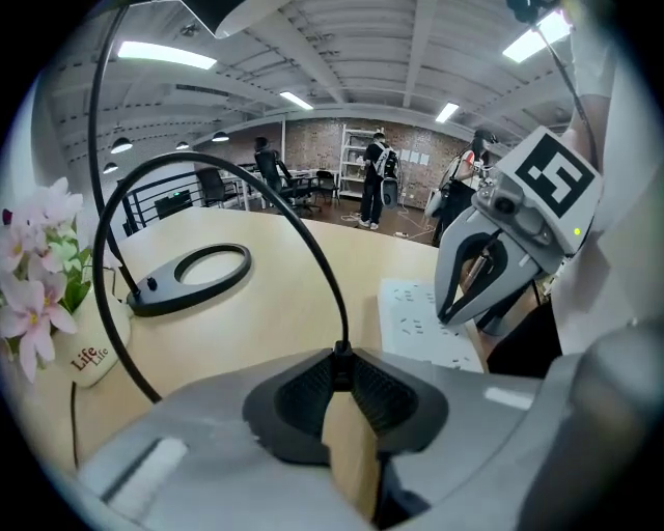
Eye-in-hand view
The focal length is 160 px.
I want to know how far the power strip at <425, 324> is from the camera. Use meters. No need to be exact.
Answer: about 0.14 m
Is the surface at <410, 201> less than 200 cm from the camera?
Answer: no
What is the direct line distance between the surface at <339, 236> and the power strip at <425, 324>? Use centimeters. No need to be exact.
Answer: about 26 cm
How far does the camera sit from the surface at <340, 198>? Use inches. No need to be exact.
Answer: about 161 in
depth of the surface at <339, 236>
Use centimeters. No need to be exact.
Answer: about 36 cm
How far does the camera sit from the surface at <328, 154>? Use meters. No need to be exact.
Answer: about 3.75 m
